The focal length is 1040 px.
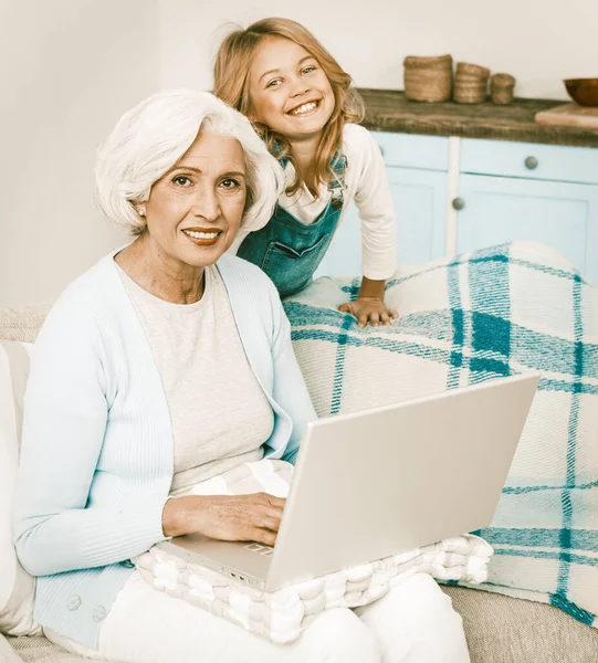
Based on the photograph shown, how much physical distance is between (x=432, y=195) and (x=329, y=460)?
232 centimetres

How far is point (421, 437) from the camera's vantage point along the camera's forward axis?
3.97 feet

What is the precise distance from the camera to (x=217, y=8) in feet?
13.0

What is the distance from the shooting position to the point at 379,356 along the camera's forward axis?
6.30ft

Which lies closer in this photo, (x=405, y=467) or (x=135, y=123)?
(x=405, y=467)

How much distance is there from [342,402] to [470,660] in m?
0.58

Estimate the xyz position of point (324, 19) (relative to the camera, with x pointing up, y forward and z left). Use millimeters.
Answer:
(1150, 3834, -94)

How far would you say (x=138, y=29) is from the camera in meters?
3.82

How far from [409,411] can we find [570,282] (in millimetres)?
988

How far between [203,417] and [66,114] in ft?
6.84

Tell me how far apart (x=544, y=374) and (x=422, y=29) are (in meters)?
2.13

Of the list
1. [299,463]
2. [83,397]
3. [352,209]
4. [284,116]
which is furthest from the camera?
[352,209]

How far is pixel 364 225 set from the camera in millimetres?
2289

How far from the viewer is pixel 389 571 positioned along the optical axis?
135 centimetres

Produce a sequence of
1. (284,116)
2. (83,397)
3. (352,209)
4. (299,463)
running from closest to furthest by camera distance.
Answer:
(299,463), (83,397), (284,116), (352,209)

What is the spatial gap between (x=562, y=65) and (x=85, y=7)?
162cm

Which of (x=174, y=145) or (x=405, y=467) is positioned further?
(x=174, y=145)

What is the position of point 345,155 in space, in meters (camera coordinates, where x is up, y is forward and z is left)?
(0.36, 2.10, -0.09)

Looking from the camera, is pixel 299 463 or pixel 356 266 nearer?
pixel 299 463

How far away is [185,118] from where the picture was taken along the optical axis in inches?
57.9

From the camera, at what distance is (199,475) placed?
1.55 metres

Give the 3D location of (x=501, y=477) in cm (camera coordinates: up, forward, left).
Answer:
(-20, 140, -27)

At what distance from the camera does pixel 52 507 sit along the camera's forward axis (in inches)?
54.9
